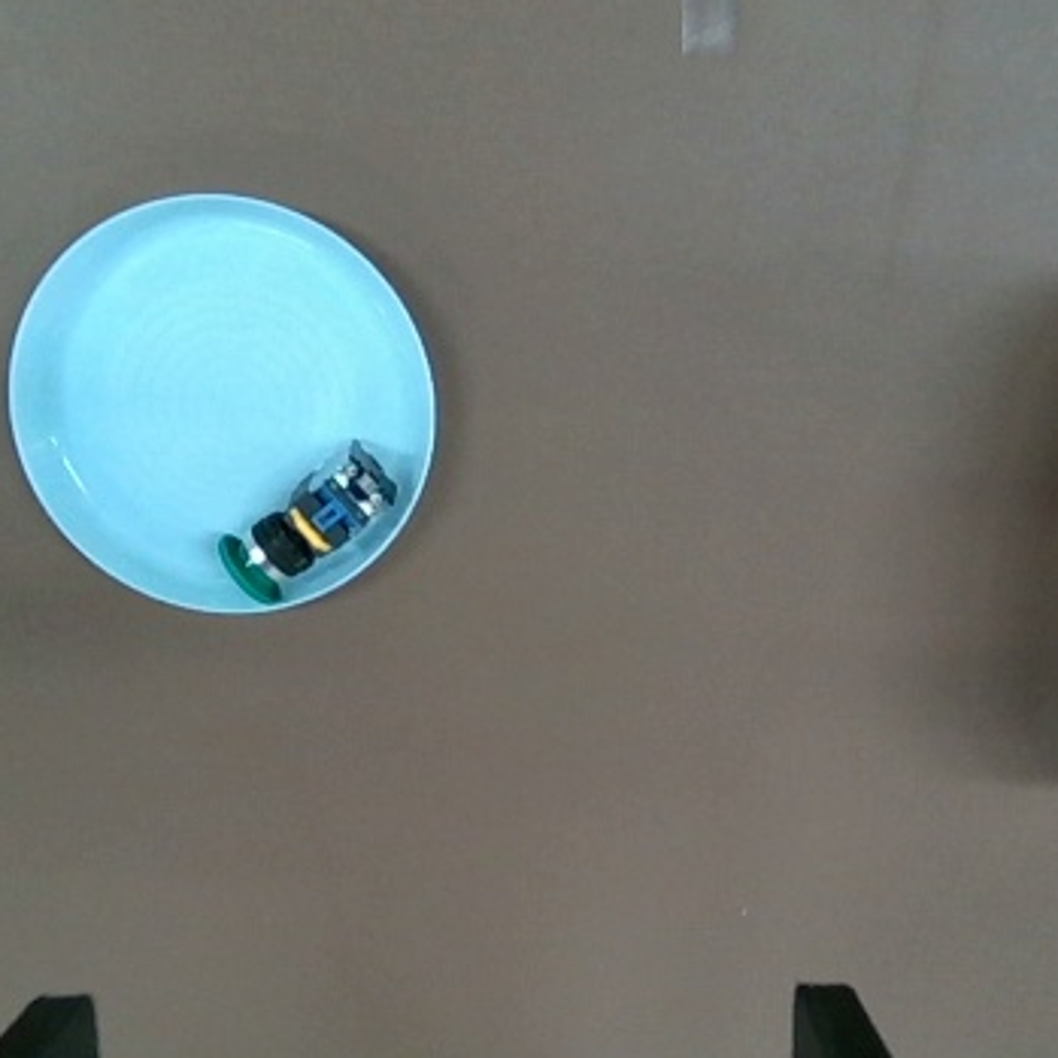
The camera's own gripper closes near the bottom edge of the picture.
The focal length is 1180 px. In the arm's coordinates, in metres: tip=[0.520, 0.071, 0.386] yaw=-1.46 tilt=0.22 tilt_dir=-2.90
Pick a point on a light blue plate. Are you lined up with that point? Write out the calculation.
Light blue plate: pixel (210, 347)
Spot straight below the gripper: (478, 443)
Error right in the image ≈ -0.117 m
Error up in the image ≈ 0.048 m
Image right, in the arm's axes = (cos(yaw), sin(yaw)) = (cos(-1.46), sin(-1.46)) = (0.111, -0.994)
Image up, in the arm's axes = (-sin(yaw), cos(yaw)) = (0.994, 0.111)
Move = error right × image right + error up × image up = -0.117 × (0.111, -0.994) + 0.048 × (0.994, 0.111) = (0.035, 0.122) m
Target = tip + move = (0.520, 0.071) + (0.035, 0.122) = (0.555, 0.193) m
Distance to move = √(0.035² + 0.122²) = 0.127 m
Lined up (within 0.02 m)? 0.127 ≥ 0.02, so no
